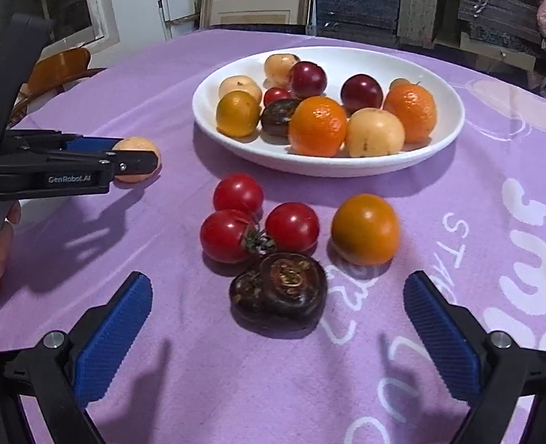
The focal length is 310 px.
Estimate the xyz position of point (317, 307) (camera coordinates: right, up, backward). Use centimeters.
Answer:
(2.1, -4.0, -14.0)

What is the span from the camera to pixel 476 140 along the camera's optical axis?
0.810ft

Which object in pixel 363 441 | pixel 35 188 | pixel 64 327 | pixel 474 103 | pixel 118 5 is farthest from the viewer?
pixel 118 5

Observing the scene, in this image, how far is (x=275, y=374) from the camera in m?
0.133

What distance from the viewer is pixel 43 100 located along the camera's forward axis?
0.876m

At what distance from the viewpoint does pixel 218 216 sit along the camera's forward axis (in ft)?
0.548

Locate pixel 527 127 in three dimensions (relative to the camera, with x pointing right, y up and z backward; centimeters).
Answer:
(30.9, 10.5, -26.4)

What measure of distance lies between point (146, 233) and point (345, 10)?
1.398m

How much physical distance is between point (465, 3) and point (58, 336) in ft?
4.659

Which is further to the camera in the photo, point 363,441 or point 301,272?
point 301,272

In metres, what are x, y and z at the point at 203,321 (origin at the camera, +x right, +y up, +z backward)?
(-0.037, -0.053, -0.155)

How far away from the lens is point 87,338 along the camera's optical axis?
71 millimetres

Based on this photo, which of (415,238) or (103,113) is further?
(103,113)

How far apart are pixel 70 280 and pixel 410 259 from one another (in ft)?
0.717

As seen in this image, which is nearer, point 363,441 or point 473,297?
point 363,441

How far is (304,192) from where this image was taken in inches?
8.51

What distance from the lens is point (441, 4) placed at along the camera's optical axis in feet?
3.041

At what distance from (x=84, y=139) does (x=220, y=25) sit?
1479 millimetres

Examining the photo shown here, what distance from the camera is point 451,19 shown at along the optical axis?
3.167 ft

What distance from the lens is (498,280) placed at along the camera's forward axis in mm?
149

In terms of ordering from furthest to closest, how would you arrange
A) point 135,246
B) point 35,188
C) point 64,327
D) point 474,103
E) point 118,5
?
point 118,5, point 474,103, point 135,246, point 64,327, point 35,188

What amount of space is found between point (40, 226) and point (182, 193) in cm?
13.7

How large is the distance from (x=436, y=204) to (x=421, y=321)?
0.130 metres
